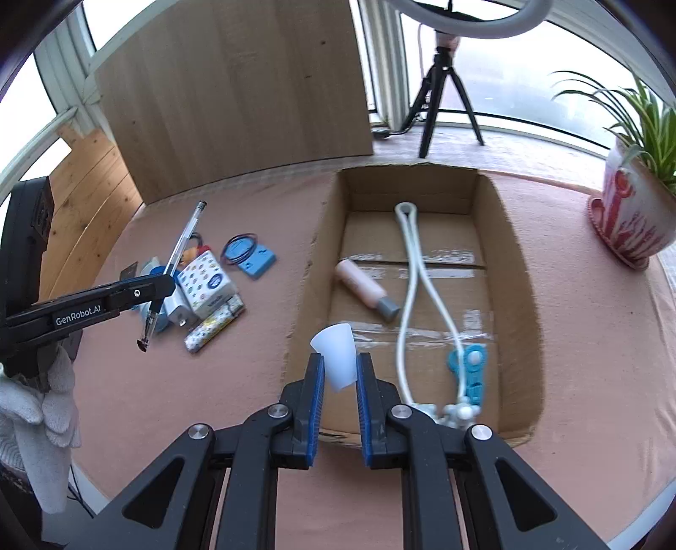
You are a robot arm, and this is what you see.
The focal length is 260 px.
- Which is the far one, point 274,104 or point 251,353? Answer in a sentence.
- It would be point 274,104.
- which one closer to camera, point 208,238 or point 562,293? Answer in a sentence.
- The nearer one is point 562,293.
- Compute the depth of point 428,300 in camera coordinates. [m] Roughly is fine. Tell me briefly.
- 0.23 metres or so.
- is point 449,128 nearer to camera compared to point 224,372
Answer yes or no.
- no
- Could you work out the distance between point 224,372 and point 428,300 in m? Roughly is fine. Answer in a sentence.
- It's about 0.21 metres.
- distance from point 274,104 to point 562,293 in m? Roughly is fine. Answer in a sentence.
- I'd say 0.47 metres.
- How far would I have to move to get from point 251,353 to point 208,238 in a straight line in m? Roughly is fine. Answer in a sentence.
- That's roughly 0.20 metres.
